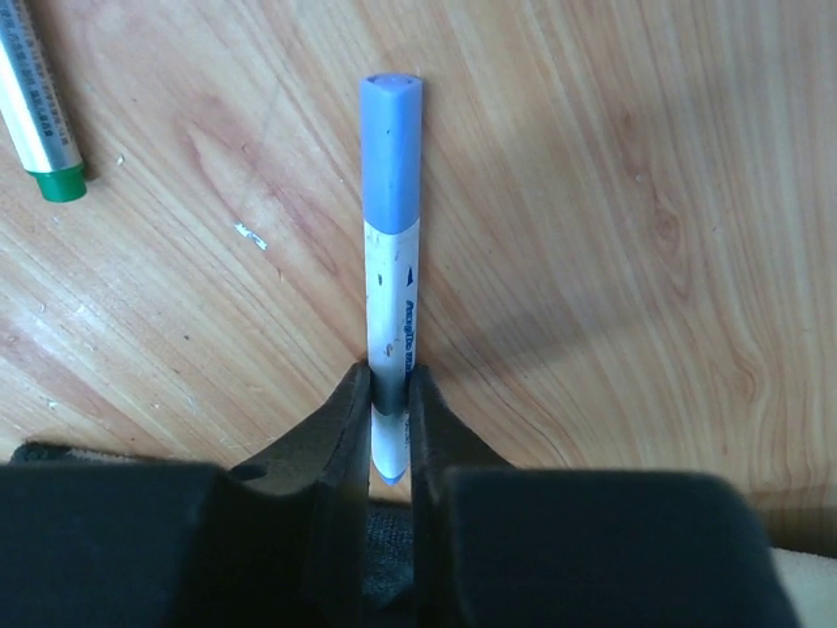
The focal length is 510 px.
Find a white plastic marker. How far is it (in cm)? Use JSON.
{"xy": [390, 97], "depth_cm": 9.6}
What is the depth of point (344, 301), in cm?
13.6
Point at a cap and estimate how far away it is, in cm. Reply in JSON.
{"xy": [62, 186], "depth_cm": 10.9}
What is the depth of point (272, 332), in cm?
14.3
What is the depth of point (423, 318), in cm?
13.9
